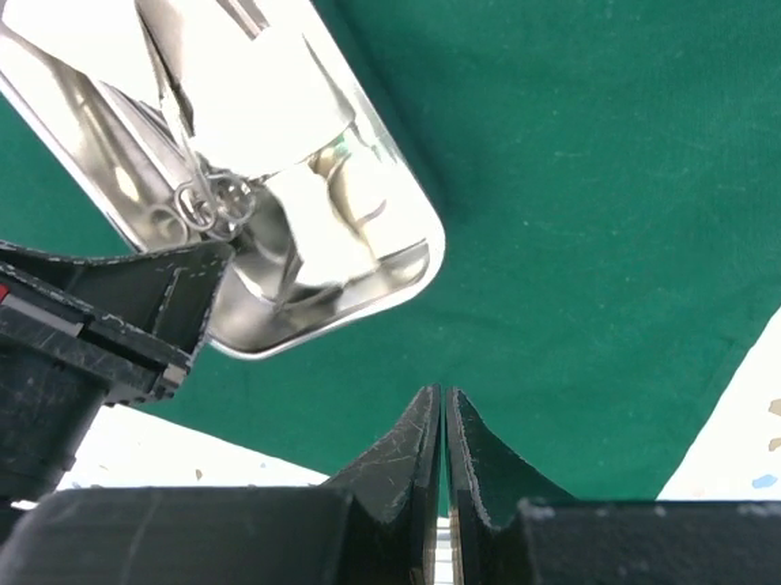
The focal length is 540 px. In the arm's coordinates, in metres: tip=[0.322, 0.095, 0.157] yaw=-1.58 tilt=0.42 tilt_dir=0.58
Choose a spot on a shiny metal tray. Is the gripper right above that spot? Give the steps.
Shiny metal tray: pixel (110, 139)
Going straight down, the gripper lands at: (514, 227)
Gap right in the image: about -0.222 m
Gap up in the image: about 0.037 m
Image right, in the arm's axes = (cos(yaw), sin(yaw)) = (cos(-1.58), sin(-1.58)) = (-0.009, -1.000)
Image up, in the arm's axes = (-sin(yaw), cos(yaw)) = (1.000, -0.009)
Move = gap right * image right + gap up * image up = -0.222 * (-0.009, -1.000) + 0.037 * (1.000, -0.009) = (0.039, 0.222) m
New position = tip + move = (0.322, 0.095) + (0.039, 0.222) = (0.361, 0.317) m
Length of the move = sqrt(0.039^2 + 0.222^2) = 0.225 m
Lined up (within 0.02 m)? 0.225 >= 0.02, so no
